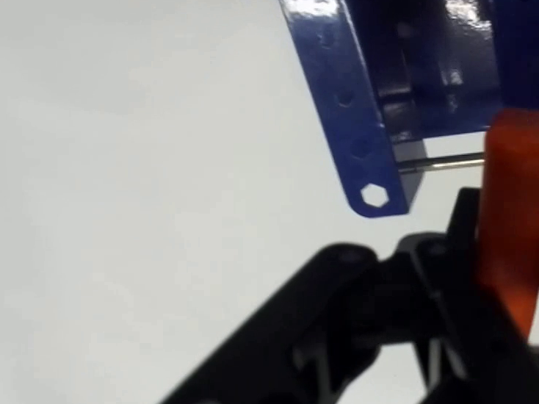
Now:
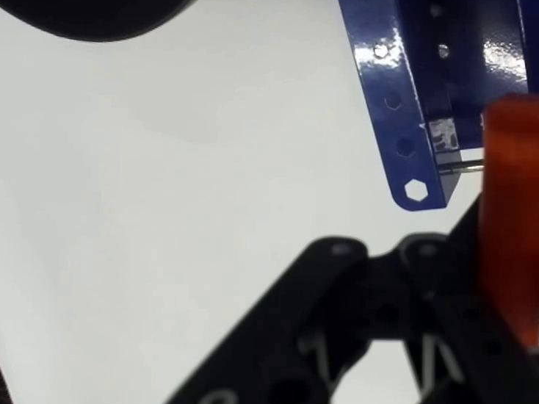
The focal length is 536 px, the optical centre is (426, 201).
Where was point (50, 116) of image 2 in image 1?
out of view
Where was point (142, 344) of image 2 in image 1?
[78, 338]
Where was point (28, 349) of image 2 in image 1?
out of view
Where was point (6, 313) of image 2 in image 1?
out of view
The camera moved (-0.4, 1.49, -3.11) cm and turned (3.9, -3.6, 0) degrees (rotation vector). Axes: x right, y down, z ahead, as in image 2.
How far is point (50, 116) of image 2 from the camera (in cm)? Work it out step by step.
Match in image 1: out of view, so can't triangulate
Depth by eye ~ 39.8 cm
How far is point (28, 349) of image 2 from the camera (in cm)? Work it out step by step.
Match in image 1: out of view, so can't triangulate
Depth by eye ~ 54.1 cm
